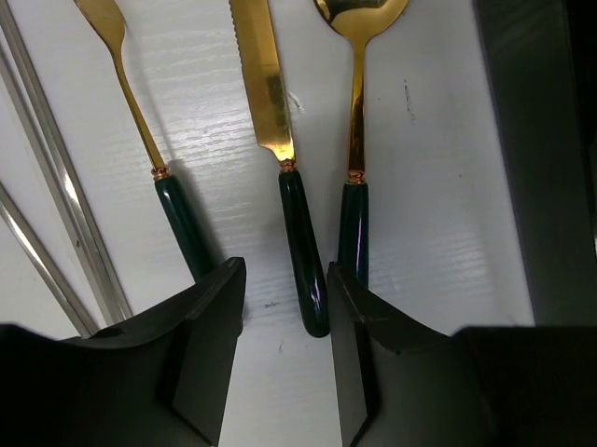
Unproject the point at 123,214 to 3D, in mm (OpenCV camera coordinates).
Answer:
(-82, -6, 171)

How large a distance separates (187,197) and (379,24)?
107 mm

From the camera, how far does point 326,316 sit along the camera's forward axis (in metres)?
0.175

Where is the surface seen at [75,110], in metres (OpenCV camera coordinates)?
(-0.097, -0.051, 0.157)

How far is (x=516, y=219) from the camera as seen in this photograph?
161 millimetres

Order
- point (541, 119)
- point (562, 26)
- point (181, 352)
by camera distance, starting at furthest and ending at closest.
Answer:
1. point (541, 119)
2. point (562, 26)
3. point (181, 352)

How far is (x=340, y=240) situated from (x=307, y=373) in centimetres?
8.0

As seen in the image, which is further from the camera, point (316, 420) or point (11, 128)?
point (316, 420)

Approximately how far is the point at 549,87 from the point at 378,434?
0.107 meters

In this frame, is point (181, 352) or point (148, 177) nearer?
point (181, 352)

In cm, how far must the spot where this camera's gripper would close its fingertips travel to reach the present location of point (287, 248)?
2.3

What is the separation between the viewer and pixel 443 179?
0.518 ft

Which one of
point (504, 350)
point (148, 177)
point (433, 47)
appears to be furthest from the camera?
point (148, 177)

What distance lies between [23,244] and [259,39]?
0.149 m

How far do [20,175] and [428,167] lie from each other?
0.605ft

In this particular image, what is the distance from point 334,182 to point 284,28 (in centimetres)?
6.5

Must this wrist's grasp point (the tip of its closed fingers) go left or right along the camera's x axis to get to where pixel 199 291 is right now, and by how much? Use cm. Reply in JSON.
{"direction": "left", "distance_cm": 2.2}

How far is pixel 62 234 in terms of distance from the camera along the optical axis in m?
0.175

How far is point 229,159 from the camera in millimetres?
160

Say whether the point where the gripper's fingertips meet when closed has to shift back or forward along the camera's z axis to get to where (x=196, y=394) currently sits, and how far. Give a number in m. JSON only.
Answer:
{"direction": "back", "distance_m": 0.066}

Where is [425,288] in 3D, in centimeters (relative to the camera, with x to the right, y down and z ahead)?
(6.1, 2.9, 17.5)

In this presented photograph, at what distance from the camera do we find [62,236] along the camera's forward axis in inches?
6.92

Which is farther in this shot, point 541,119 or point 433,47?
point 433,47

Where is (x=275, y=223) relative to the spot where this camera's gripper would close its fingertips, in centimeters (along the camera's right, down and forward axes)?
(-0.4, -1.8, 1.9)

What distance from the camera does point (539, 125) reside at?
0.118m

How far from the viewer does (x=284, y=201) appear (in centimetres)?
15.9

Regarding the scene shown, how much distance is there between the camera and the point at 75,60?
150 mm
